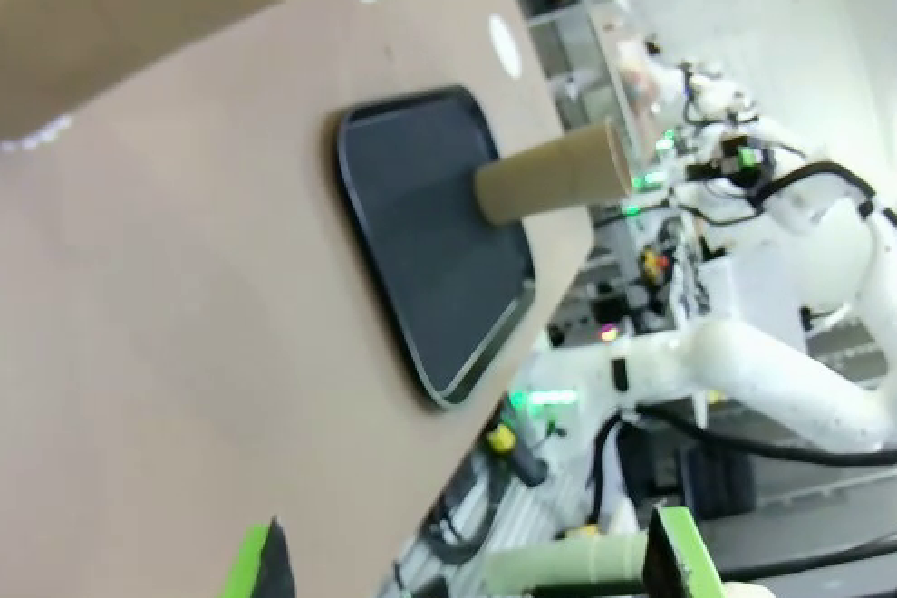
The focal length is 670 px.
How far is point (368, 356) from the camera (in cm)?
47.7
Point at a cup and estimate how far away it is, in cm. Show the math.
Location: (580, 167)
Edge pixels: (544, 143), (558, 209)
Span in the image = √((558 − 544)² + (209 − 143)²) = 67 px
Physical span ≈ 7.0 cm
Distance = focal length × physical span / span in the image = 670 × 7.0 / 67 = 70.0 cm
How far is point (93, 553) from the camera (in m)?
0.257
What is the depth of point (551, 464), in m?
1.068
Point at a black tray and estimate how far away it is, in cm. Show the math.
Location: (452, 274)
Edge pixels: (395, 100), (485, 366)
Span in the image = √((485 − 395)² + (366 − 100)²) = 281 px
Physical span ≈ 26.1 cm
Distance = focal length × physical span / span in the image = 670 × 26.1 / 281 = 62.2 cm
